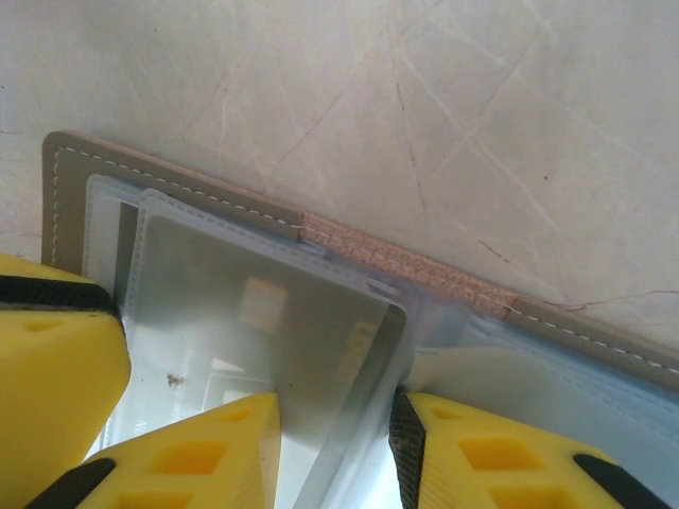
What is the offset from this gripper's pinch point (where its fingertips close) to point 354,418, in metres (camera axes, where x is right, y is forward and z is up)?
(0.003, -0.005, 0.001)

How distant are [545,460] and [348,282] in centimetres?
4.2

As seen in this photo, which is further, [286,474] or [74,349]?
[286,474]

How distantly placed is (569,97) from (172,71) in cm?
7.2

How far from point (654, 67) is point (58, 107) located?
0.371 feet

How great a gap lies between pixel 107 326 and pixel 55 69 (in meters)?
0.058

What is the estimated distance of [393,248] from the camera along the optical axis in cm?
8.1

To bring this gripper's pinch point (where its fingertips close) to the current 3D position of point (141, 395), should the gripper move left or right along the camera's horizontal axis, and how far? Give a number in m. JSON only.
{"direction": "left", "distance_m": 0.047}

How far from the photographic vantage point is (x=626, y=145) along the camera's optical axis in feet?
0.213

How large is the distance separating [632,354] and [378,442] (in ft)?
0.170

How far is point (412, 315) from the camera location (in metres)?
0.077

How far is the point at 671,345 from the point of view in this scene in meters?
0.073

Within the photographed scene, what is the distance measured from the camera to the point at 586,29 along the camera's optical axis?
6.1 cm

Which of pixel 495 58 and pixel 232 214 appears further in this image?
pixel 232 214

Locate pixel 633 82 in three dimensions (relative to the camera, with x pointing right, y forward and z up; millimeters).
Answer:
(45, 62, 26)

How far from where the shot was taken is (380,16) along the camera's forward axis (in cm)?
6.8

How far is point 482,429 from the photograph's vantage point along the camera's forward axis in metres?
0.070

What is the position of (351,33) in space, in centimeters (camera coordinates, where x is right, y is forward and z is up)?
(0.3, 7.1, 3.8)

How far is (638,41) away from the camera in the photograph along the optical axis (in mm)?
60

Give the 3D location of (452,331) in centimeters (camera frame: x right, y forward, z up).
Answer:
(2.2, 7.7, -1.4)

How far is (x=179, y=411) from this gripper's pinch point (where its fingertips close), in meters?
0.038

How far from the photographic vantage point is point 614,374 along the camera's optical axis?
0.244ft

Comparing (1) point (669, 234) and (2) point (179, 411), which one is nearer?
(1) point (669, 234)

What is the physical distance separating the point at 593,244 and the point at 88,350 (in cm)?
8.9
